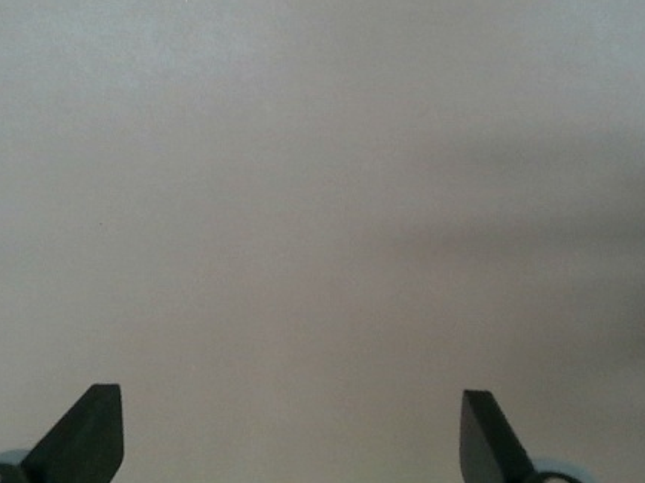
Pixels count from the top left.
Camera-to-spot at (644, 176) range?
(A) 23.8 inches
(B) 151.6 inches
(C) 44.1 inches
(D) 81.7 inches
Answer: A
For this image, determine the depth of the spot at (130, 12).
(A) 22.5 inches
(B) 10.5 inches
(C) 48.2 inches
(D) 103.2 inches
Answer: A
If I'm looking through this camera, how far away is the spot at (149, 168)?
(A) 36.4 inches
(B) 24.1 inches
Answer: B
